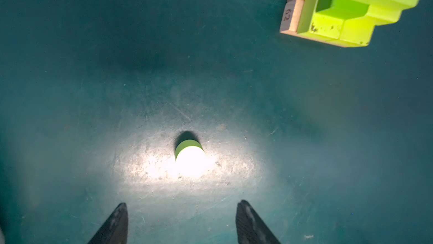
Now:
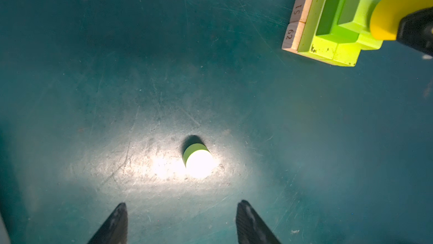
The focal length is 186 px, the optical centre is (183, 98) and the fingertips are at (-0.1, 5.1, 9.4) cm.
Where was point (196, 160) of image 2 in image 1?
[187, 157]
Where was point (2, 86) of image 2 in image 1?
out of view
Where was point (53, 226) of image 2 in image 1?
[47, 225]
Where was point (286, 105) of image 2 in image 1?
[288, 95]
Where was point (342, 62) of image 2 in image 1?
[351, 41]
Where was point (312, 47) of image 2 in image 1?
[313, 26]
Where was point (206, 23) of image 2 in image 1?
[191, 9]
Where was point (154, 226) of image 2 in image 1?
[149, 227]
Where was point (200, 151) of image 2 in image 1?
[190, 147]
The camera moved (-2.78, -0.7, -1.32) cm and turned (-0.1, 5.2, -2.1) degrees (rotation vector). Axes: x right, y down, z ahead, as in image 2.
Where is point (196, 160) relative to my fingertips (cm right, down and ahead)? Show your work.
In image 1: (187, 157)
Lens distortion: small
With the camera's turn undone = (187, 157) rotated by (0.1, -5.2, 2.1) degrees = (168, 157)
Shift in x = 168 − 196 = -28 px
Pixels from centre = 168 − 183 = -15 px
Depth = (focal length × move right − pixels from centre × move ahead) / shift = (186 × (-2.78) − (-15) × (-1.32)) / (-28) = (-517.08 − 19.8) / (-28) = -536.88 / (-28) = 19.2 cm
Right of the camera ≈ 1.4 cm
Down from the camera ≈ 5.9 cm
From the fingertips = (right, down, depth) − fingertips = (1.4, 5.9, 19.2) − (-0.1, 5.1, 9.4) = (1.5, 0.8, 9.8) cm
Between the fingers? no
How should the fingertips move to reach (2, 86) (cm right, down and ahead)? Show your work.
In image 1: out of view, so can't triangulate
Estimated depth ≈ 15.5 cm
Right of the camera = (x − centre x) × depth / focal length = (2 − 183) × 15.5 / 186 = -15.1 cm
Down from the camera = (y − centre y) × depth / focal length = (86 − 98) × 15.5 / 186 = -1.0 cm
From the fingertips = (right, down, depth) − fingertips = (-15.1, -1.0, 15.5) − (-0.1, 5.1, 9.4) = (-15.0, -6.1, 6.1) cm
Between the fingers? no
